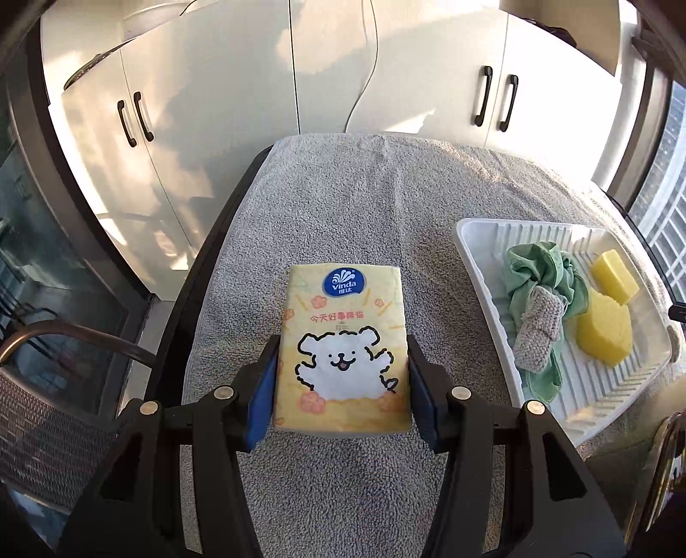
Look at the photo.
As far as I can tell, the green cloth @ x=536, y=275 is 15.9 centimeters from the camera.
Comparing the grey towel @ x=386, y=202 and the yellow Vinda tissue pack @ x=343, y=348, the more distant object is the grey towel.
Along the camera's viewing axis, the spot at x=541, y=324 is 13.1 centimeters out.
The camera depth at the beige knitted roll @ x=538, y=335 is 13.1 centimeters.
The distance from the camera to the spot at x=276, y=404 comes out to 8.9 centimeters.
Between the spot at x=192, y=106 and the spot at x=496, y=215, the one more in the foreground is the spot at x=496, y=215.
Seen from the camera, the spot at x=430, y=121 lies at a depth of 42.5 centimeters.
When the spot at x=476, y=381 and the spot at x=242, y=111 are compared by distance to the camera, the closer is the spot at x=476, y=381.
